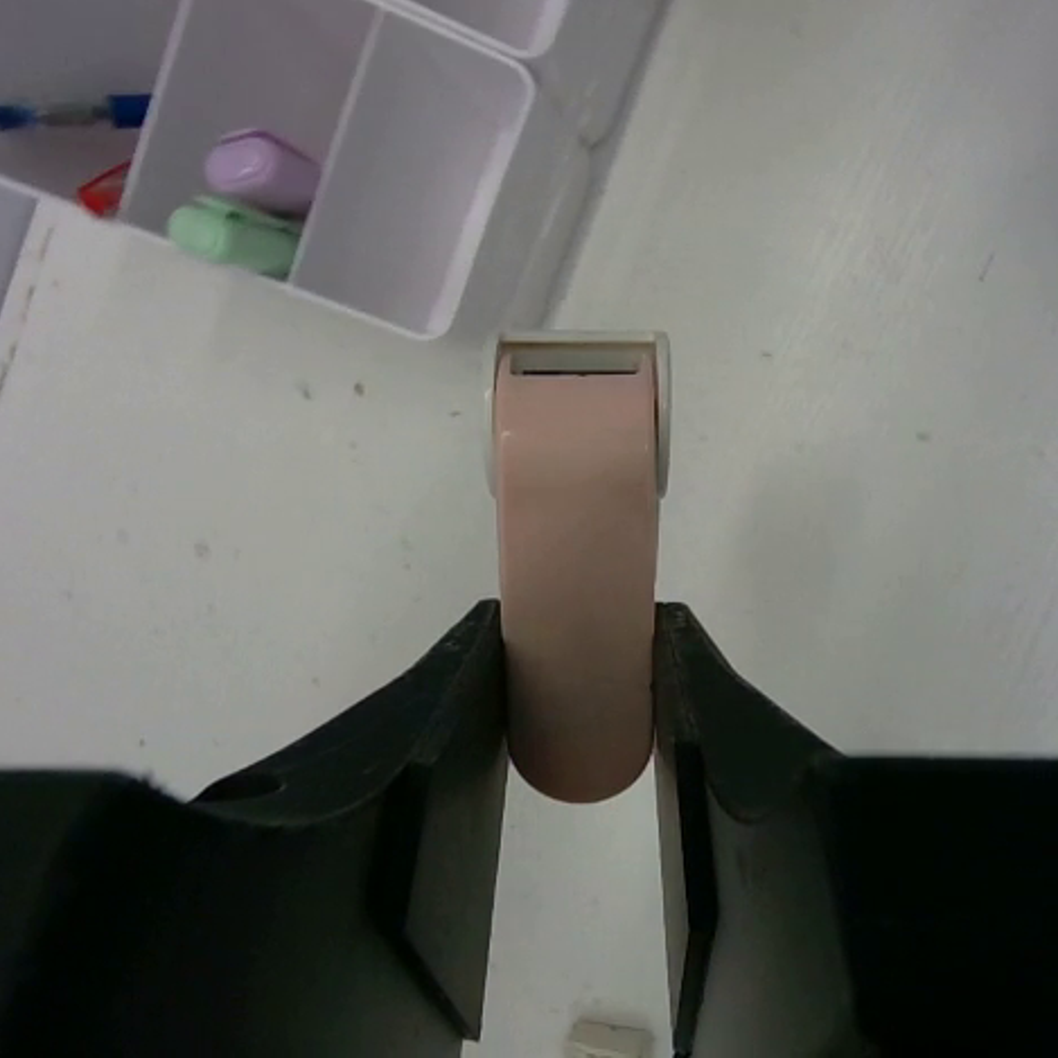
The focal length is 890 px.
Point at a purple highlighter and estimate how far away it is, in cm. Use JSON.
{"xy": [256, 168], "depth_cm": 25.6}
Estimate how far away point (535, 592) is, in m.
0.122
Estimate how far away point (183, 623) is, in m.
0.406
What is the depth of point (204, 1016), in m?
0.045
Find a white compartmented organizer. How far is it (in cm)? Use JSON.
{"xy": [452, 100], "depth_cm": 31.9}
